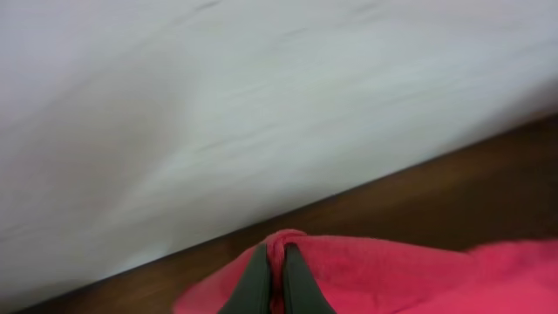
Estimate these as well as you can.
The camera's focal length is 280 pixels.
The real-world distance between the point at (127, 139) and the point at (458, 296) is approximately 26.1 centimeters.
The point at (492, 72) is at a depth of 20.7 centimeters.
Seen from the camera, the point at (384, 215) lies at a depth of 27.9 centimeters.
